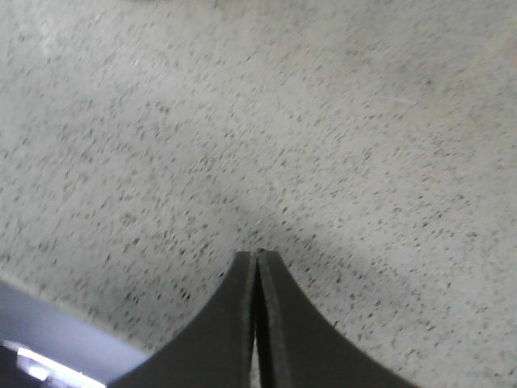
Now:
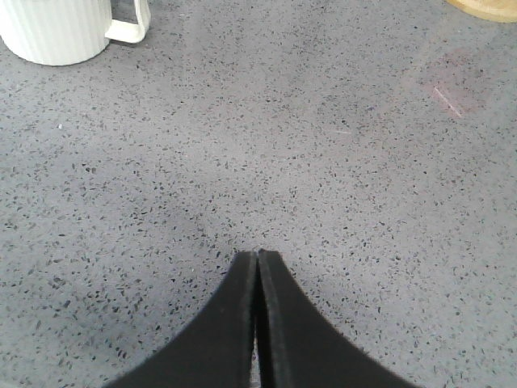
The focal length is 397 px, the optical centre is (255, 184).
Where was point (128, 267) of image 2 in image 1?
[196, 211]
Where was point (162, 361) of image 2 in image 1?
on the gripper
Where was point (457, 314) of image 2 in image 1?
out of view
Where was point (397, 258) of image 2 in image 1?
[474, 234]
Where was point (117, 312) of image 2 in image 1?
[184, 254]
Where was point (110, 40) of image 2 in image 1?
out of view
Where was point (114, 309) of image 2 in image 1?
[181, 251]
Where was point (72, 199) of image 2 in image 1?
[144, 138]
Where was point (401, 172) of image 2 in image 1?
[486, 144]
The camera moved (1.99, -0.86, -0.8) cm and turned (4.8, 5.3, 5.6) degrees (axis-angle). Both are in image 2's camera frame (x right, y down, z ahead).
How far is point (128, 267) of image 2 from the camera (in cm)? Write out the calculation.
Same point in image 1: (196, 211)
Lens distortion: small
With the camera's turn undone = (196, 211) rotated by (-4.8, -5.3, -5.6) degrees = (162, 253)
Disparity in x = 162 - 128 = 34 px
Pixels from centre = 162 - 255 = -93 px
Depth = (focal length × move right - pixels from centre × move ahead) / disparity = (397 × 1.99 - (-93) × (-0.8)) / 34 = (790.03 - 74.4) / 34 = 715.63 / 34 = 21.0 cm
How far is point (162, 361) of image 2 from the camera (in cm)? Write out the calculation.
Same point in image 1: it moves with the camera, so can't triangulate
Depth by eye ≈ 6.4 cm
